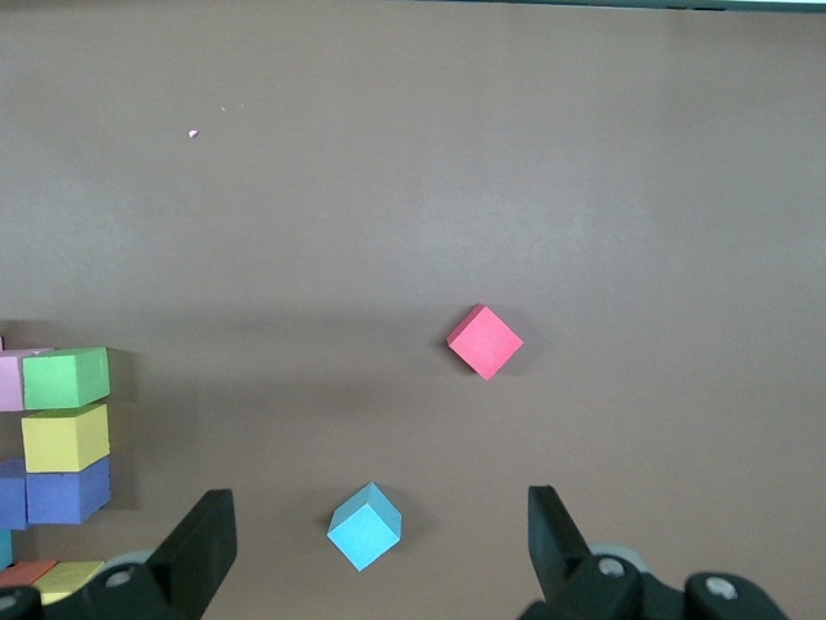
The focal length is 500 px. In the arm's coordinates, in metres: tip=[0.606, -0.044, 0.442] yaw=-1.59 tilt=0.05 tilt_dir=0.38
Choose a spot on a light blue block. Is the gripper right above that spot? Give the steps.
Light blue block: at (365, 526)
Where the gripper would land: (410, 335)
Gap right in the image ≈ -0.054 m
Gap up in the image ≈ -0.209 m
Image right, in the arm's axes = (cos(yaw), sin(yaw)) = (cos(-1.59), sin(-1.59)) = (-0.019, -1.000)
Image up, in the arm's axes = (-sin(yaw), cos(yaw)) = (1.000, -0.019)
Move = gap right · image right + gap up · image up = -0.054 · (-0.019, -1.000) + (-0.209) · (1.000, -0.019) = (-0.208, 0.058) m
Target = tip + move = (0.606, -0.044) + (-0.208, 0.058) = (0.398, 0.014) m
Length of the move = √((-0.208)² + 0.058²) = 0.216 m
Lined up (within 0.02 m)? 0.216 ≥ 0.02, so no
